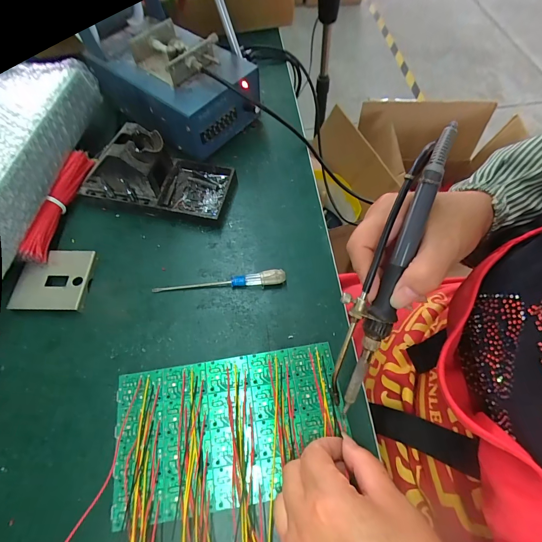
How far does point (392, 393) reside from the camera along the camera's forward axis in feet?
0.99

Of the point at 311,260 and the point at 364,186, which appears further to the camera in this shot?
the point at 364,186

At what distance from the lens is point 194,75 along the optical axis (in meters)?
0.35

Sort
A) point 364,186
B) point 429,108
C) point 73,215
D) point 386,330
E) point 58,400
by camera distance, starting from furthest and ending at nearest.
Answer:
point 429,108
point 364,186
point 73,215
point 58,400
point 386,330

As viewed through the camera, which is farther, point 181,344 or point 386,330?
point 181,344

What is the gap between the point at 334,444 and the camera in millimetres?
220

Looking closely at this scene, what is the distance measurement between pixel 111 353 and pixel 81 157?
8.82 inches

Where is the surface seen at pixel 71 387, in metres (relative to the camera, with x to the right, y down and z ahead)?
(-0.171, 0.099, 0.271)

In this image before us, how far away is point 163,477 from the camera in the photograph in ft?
0.75

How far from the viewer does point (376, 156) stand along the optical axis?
0.89m

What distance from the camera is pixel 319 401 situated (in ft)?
0.82

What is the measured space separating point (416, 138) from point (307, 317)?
0.97 meters

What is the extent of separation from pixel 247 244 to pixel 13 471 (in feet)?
0.87

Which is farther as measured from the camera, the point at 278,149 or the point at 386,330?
the point at 278,149

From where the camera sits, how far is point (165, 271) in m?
0.32

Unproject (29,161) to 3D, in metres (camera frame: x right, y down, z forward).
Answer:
(-0.230, -0.104, 0.303)

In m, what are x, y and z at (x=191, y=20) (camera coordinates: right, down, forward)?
(-0.122, -0.386, 0.488)

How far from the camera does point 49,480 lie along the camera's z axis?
0.24 meters

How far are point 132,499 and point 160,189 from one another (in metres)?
0.28

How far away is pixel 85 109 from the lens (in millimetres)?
364

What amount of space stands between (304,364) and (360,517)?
0.12 meters

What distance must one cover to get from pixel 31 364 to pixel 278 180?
1.016 ft

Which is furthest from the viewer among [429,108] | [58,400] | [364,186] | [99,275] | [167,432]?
[429,108]
